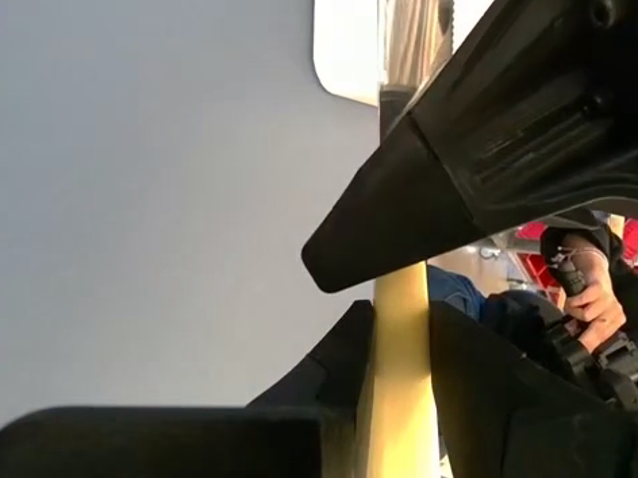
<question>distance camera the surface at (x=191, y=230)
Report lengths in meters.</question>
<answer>~0.239 meters.</answer>
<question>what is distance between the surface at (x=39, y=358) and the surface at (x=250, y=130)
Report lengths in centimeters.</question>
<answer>~15.6 centimeters.</answer>
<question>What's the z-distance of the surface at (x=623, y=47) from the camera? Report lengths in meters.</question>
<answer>~0.072 meters.</answer>
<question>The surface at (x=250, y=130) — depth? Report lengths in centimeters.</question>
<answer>~26.5 centimeters.</answer>
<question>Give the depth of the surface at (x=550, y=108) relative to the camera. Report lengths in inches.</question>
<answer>~3.3 inches.</answer>
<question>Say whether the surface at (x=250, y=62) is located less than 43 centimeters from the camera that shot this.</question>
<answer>Yes.</answer>
